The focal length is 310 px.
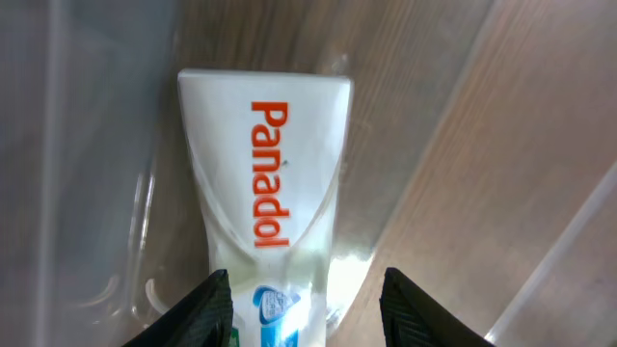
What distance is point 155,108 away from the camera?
117 mm

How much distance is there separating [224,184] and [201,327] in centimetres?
3.6

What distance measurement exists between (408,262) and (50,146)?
17.1 cm

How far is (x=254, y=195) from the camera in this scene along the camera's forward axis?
0.089 m

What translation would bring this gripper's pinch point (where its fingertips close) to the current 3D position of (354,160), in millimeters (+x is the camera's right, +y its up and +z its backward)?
(20, 40, -44)

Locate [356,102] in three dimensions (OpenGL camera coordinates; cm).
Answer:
(1.9, 2.9, -12.8)

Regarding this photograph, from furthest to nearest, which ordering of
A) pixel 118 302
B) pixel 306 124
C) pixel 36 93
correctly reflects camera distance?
pixel 118 302 > pixel 36 93 > pixel 306 124

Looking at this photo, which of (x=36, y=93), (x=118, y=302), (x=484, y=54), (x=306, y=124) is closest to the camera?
(x=306, y=124)

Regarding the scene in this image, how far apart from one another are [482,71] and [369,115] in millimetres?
52

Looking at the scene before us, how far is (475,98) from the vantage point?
137 millimetres

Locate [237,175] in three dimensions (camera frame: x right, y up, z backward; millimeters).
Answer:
(-20, 0, -87)

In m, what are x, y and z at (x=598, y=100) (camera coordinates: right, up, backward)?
(0.137, 0.035, -0.148)

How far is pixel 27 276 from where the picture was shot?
0.137m

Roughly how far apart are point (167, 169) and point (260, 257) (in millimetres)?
60

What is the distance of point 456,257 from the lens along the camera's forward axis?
6.86 inches

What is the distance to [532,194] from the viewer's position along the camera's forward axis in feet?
0.541

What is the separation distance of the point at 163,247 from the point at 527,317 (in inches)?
9.13

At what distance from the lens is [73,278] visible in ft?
0.463

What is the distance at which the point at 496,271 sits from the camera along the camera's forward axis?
0.184 m

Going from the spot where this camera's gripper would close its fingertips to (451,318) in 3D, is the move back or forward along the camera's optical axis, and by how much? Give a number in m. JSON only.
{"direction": "back", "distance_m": 0.033}

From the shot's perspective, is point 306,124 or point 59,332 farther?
point 59,332

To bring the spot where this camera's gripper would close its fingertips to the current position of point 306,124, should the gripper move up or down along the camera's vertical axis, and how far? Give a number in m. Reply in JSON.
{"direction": "up", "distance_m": 0.048}

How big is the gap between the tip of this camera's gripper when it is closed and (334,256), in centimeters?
6.6

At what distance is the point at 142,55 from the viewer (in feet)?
0.360

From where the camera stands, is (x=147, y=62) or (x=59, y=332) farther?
(x=59, y=332)

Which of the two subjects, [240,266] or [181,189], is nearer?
[240,266]

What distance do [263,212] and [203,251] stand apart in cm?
7.0
